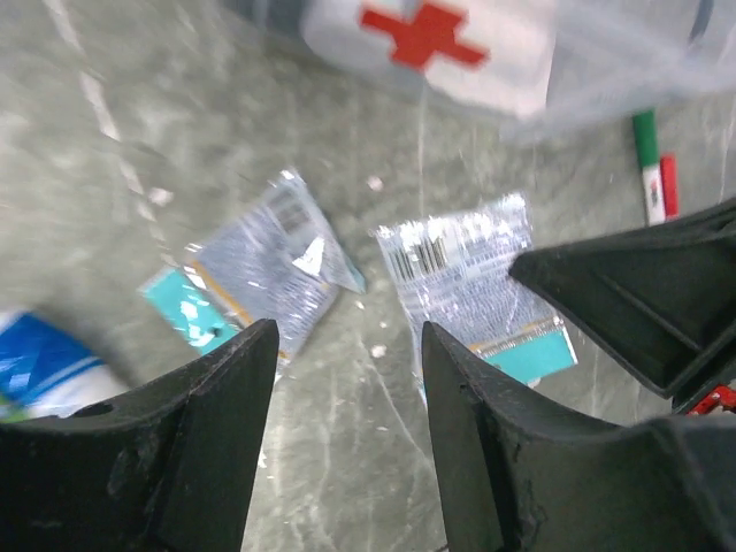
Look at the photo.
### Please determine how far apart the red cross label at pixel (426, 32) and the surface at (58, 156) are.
179mm

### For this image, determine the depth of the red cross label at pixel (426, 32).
184mm

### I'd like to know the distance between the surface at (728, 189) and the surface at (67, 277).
421mm

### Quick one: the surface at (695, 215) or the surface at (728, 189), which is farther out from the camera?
the surface at (728, 189)

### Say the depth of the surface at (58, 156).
212mm

